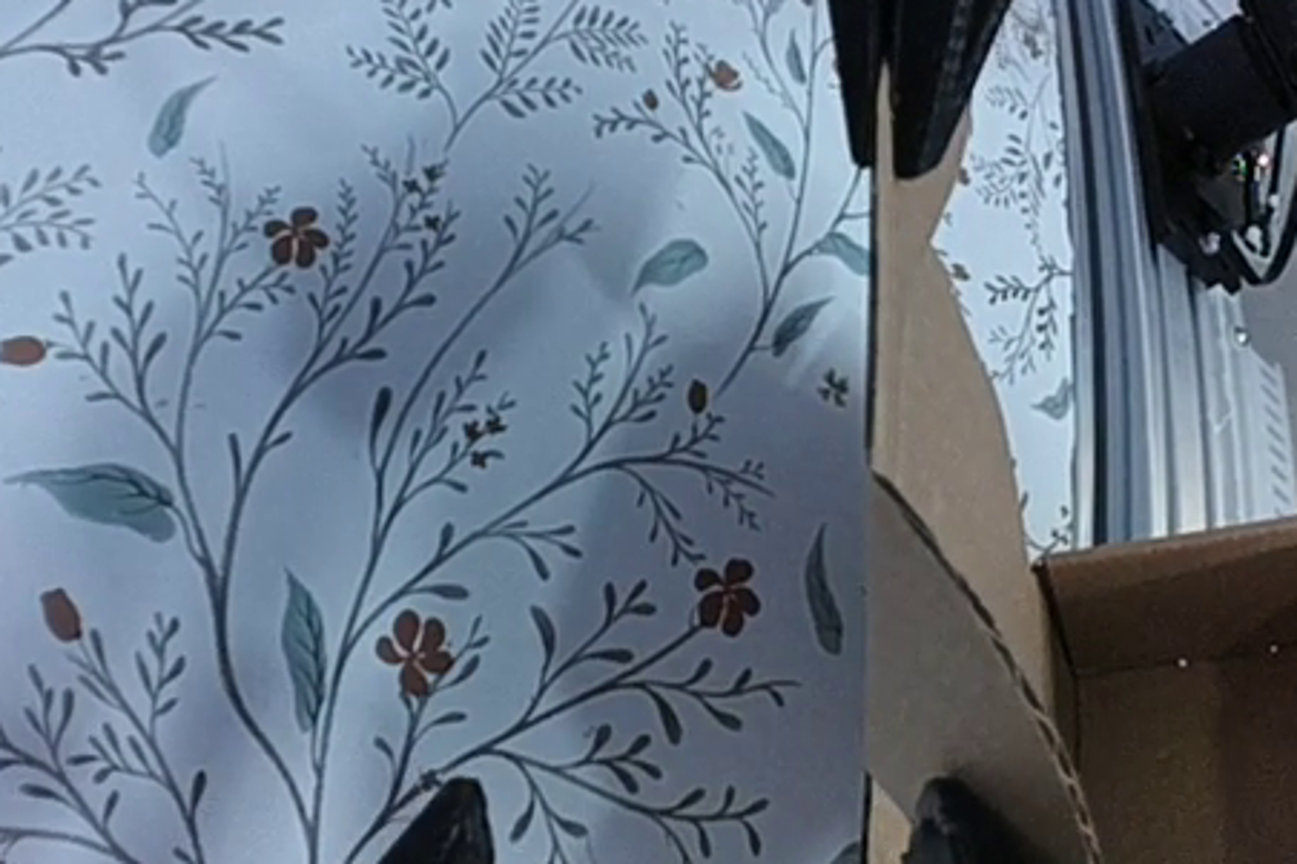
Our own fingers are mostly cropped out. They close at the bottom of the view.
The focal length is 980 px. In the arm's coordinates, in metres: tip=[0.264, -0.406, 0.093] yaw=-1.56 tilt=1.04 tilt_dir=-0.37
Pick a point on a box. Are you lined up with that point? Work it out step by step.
Box: pixel (1215, 736)
Going straight down, the gripper lands at: (434, 812)
Error right in the picture ≈ 0.206 m
Error up in the picture ≈ 0.013 m
Picture right, in the arm's axes = (cos(yaw), sin(yaw)) = (cos(-1.56), sin(-1.56)) = (0.011, -1.000)
Picture up, in the arm's axes = (-sin(yaw), cos(yaw)) = (1.000, 0.011)
Move = error right · picture right + error up · picture up = 0.206 · (0.011, -1.000) + 0.013 · (1.000, 0.011) = (0.015, -0.206) m
New position = tip + move = (0.264, -0.406) + (0.015, -0.206) = (0.279, -0.612) m
Length of the move = √(0.015² + (-0.206)²) = 0.207 m
Lined up (within 0.02 m)? 0.207 ≥ 0.02, so no
